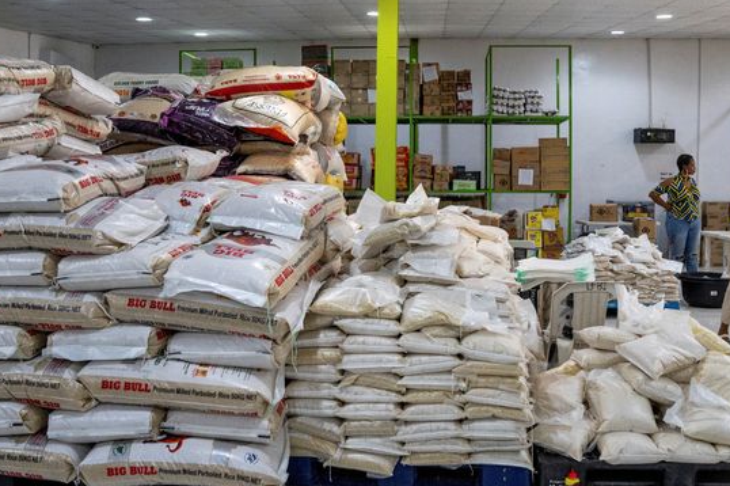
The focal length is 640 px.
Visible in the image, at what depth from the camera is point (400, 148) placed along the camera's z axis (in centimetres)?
786

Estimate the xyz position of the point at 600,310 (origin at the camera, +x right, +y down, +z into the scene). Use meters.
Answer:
(1.55, 0.44, 4.16)

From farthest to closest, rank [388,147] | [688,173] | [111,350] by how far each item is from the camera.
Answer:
[688,173]
[388,147]
[111,350]

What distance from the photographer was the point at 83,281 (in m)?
2.61

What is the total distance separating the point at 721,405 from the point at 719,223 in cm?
785

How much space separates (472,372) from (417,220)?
0.84 metres

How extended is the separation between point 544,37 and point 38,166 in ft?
28.3

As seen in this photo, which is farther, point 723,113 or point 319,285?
point 723,113

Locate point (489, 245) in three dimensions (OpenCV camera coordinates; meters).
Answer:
(0.92, 0.01, 4.65)

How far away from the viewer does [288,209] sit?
284 cm

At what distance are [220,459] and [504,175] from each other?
6.17 m

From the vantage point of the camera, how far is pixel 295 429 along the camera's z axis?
282 cm

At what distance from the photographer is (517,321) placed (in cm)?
305

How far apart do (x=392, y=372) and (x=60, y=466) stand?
4.40ft

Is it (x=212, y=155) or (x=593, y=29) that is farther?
(x=593, y=29)

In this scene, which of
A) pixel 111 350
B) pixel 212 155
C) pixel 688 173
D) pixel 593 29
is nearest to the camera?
pixel 111 350

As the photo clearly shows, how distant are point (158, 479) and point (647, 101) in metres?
9.41

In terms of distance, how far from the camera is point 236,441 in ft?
8.39

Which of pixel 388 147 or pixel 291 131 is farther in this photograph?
pixel 388 147

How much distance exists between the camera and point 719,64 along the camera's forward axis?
952cm

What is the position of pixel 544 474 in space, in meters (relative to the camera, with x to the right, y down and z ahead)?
(0.75, 0.96, 2.69)

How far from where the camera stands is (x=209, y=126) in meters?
3.70

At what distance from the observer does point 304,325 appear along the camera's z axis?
9.28 feet
